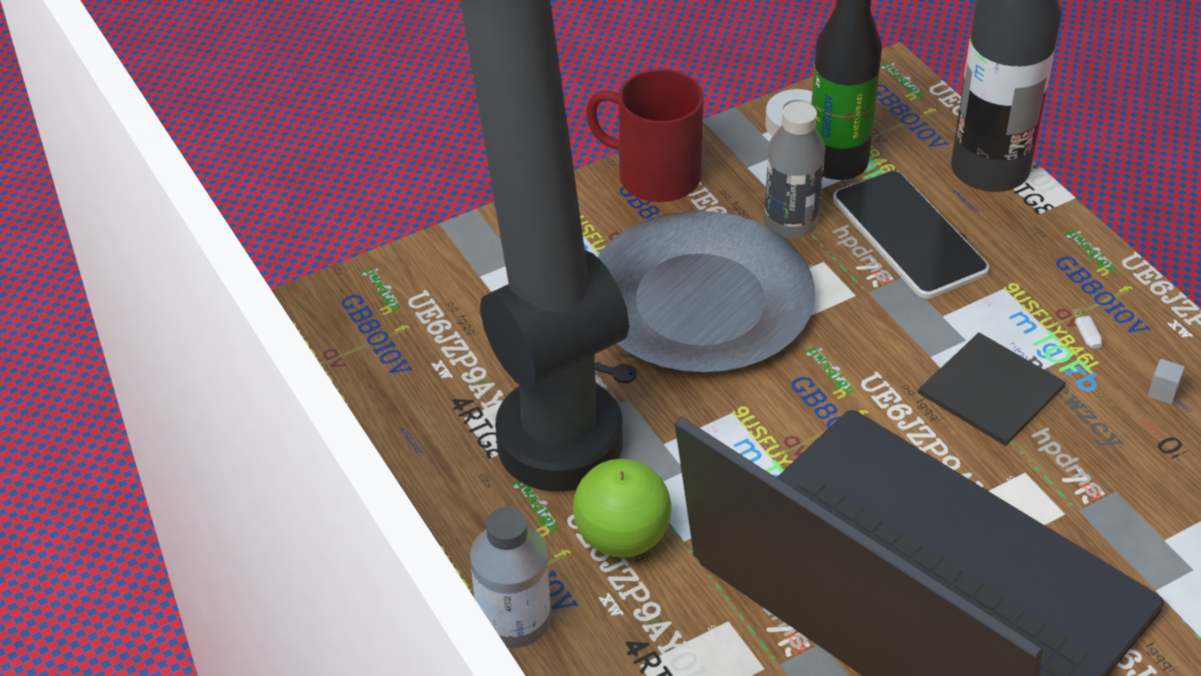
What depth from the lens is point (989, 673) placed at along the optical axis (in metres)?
1.299

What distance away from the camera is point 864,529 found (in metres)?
1.536

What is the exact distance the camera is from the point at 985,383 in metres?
1.651

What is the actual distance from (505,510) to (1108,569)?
1.567 feet

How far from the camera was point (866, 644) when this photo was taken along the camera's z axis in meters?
1.408

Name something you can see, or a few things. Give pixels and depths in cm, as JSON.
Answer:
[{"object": "key", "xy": [618, 371], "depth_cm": 166.9}, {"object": "phone", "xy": [910, 234], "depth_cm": 177.6}]

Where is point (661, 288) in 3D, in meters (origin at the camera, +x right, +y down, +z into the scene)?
(0.055, -0.044, 1.738)

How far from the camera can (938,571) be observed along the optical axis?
4.940 feet

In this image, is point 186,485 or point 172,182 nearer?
point 172,182

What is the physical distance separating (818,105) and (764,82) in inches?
61.16

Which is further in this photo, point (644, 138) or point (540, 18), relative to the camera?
point (644, 138)

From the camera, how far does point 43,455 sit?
2.767 meters

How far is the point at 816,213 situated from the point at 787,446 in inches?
10.54

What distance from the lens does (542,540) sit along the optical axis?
4.732 feet

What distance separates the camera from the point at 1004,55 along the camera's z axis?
1.713 metres

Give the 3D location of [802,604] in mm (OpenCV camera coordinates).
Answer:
(151, 199, 1439)

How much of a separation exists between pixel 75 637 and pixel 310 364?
1.659 m

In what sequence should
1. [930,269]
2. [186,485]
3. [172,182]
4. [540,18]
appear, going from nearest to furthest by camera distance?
[172,182]
[540,18]
[186,485]
[930,269]
